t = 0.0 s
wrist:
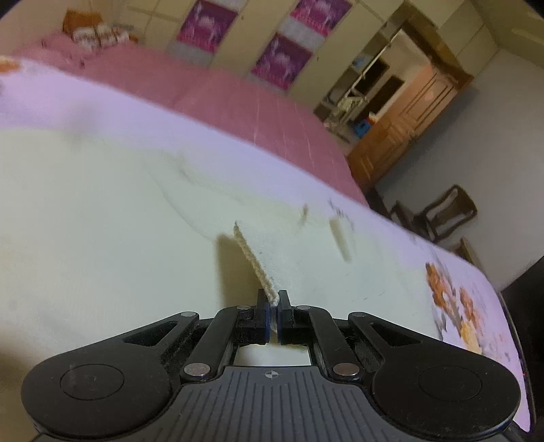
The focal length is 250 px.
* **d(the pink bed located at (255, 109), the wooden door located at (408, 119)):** 237 cm
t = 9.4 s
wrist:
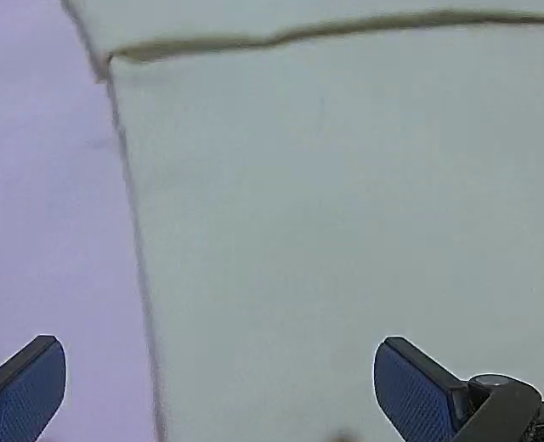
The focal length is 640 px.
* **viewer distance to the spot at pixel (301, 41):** 36 cm
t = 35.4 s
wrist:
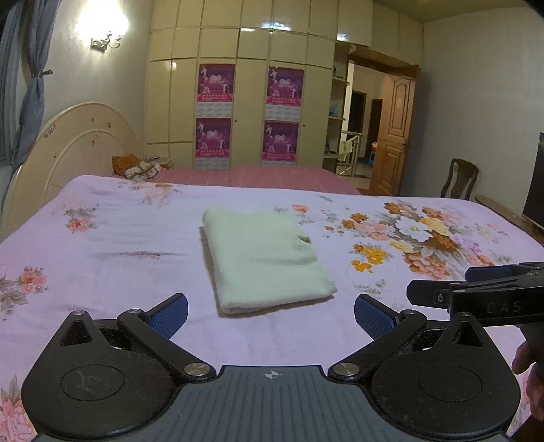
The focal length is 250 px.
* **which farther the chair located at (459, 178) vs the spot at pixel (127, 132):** the chair located at (459, 178)
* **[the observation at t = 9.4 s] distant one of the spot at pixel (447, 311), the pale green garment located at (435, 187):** the pale green garment located at (435, 187)
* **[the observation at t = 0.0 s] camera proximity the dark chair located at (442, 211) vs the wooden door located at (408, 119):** the dark chair
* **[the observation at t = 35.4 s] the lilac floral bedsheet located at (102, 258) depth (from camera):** 45 cm
